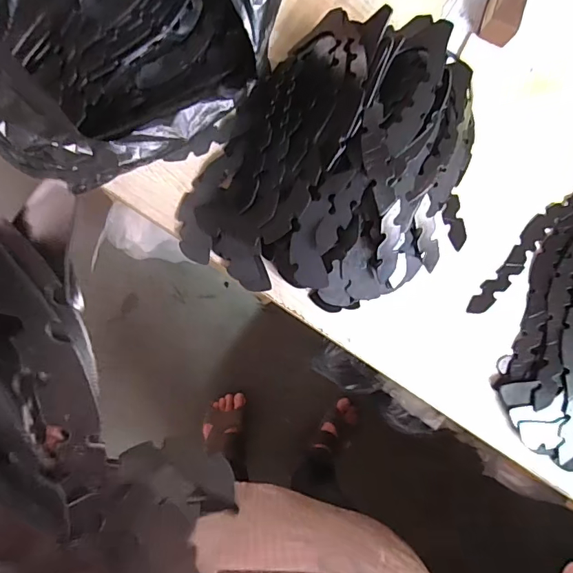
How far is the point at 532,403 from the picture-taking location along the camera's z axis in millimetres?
527

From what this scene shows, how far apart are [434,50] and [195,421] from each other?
3.212 ft

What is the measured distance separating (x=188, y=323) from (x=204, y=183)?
0.68m

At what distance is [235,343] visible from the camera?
116.8 centimetres

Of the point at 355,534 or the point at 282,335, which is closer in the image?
the point at 355,534

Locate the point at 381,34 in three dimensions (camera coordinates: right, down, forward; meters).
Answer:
(0.093, -0.245, 0.455)

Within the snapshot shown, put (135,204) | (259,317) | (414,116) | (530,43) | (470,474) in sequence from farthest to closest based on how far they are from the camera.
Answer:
(259,317)
(470,474)
(530,43)
(135,204)
(414,116)

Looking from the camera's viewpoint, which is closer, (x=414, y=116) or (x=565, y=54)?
(x=414, y=116)

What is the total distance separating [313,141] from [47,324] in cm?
34.5

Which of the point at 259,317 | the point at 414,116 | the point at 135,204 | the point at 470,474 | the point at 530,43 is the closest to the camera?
the point at 414,116

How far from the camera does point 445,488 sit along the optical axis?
38.83 inches

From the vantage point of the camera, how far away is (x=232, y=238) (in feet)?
1.66

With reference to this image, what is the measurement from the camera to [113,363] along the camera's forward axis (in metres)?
1.12

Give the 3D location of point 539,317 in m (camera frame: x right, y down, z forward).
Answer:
(0.296, 0.037, 0.537)

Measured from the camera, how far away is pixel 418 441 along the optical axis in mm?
1045

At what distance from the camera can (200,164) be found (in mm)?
523

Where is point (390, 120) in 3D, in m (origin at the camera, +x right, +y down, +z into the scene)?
(0.101, -0.161, 0.452)

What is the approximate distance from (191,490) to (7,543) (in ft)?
0.38

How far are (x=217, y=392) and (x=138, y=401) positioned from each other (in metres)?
0.19

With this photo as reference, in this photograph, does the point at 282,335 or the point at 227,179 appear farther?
the point at 282,335

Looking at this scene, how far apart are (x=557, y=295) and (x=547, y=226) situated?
89mm

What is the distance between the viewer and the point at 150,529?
269 millimetres

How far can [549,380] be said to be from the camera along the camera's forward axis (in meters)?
0.53
